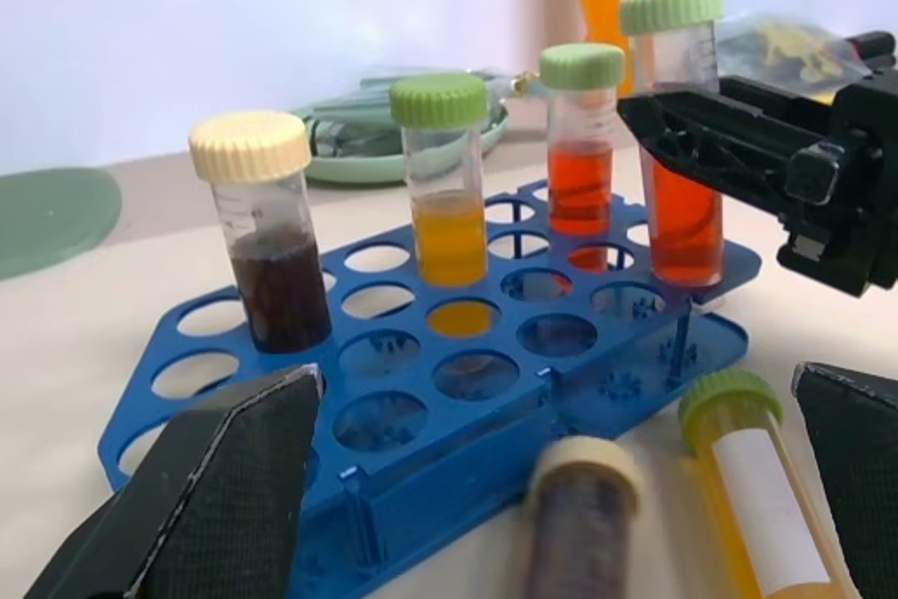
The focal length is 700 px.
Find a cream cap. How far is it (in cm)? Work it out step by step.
Pixel: (257, 144)
Opposite edges: (190, 147), (308, 147)
Apparent size = 308 - 190 = 118 px
True size ~ 3.4 cm
Depth = focal length * true size / apparent size = 700 * 3.4 / 118 = 20.2 cm
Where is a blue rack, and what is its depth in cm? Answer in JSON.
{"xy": [435, 422], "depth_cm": 20.7}
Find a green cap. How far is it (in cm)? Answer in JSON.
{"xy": [655, 13], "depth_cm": 22.4}
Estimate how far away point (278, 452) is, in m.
0.09
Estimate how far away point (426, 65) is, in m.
0.67
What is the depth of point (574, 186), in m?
0.31
